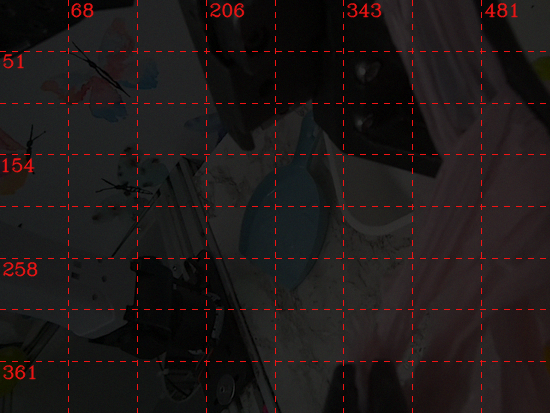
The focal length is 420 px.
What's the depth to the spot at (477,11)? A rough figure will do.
The camera is 8 cm from the spot at (477,11).
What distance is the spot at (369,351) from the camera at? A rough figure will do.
That's 9 cm.
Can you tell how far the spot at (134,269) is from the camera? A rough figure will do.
It's roughly 48 cm from the lens.
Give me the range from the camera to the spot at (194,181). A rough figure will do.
The camera is 74 cm from the spot at (194,181).
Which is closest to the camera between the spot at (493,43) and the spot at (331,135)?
That would be the spot at (493,43).
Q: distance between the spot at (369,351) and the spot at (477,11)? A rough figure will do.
About 7 cm apart.
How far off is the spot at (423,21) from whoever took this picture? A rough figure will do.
The camera is 8 cm from the spot at (423,21).
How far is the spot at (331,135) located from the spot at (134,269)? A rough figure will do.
Looks like 39 cm.
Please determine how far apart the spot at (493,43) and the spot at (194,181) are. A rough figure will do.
Roughly 69 cm in a straight line.
